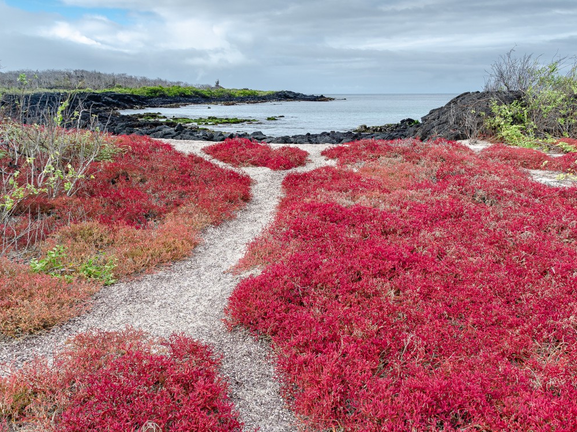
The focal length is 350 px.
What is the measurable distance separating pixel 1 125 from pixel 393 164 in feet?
51.0

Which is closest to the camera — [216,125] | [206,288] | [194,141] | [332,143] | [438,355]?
[438,355]

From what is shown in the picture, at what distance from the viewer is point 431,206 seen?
10.1 metres

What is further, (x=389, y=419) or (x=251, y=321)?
(x=251, y=321)

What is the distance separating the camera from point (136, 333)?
5.17m

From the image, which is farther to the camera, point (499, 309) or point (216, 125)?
point (216, 125)

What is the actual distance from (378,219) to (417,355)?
4.93 metres

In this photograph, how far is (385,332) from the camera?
5171 mm

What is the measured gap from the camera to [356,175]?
1385 cm

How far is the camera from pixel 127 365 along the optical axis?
4.24 m

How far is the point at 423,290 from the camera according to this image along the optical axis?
20.2ft

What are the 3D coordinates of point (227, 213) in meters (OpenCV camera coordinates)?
(-1.97, -0.09, 11.17)

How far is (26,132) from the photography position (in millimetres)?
12529

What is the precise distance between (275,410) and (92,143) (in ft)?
45.6

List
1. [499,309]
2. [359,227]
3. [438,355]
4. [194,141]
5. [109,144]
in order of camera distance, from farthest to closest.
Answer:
1. [194,141]
2. [109,144]
3. [359,227]
4. [499,309]
5. [438,355]

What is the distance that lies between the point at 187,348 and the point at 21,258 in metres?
5.20

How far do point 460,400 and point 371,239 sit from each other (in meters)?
4.61

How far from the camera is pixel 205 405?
3936mm

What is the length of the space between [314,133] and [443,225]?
28.8m

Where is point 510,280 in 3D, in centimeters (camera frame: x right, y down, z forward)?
(403, 117, 644)

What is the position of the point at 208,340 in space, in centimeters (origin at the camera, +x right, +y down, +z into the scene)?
(-123, 190, 535)

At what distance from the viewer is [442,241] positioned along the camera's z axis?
803 cm
